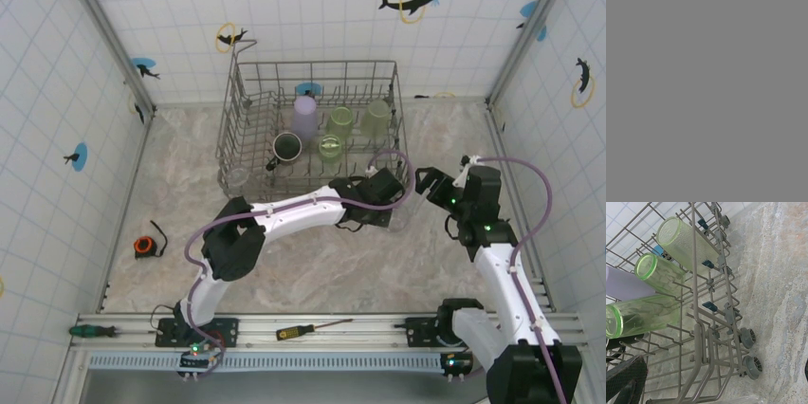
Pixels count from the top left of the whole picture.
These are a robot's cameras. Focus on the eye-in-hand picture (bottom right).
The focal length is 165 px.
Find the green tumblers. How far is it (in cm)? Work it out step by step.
Position in the image: (641, 316)
Edges: (635, 299), (642, 333)
Size in pixels = √((642 - 635)² + (333 - 299)²) = 35 px
Real size ≈ 6.8 cm
Depth = focal length · real size / size in pixels = 165 · 6.8 / 35 = 32.1 cm
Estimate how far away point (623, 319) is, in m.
0.279
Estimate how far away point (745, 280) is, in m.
0.354
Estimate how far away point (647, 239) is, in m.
0.542
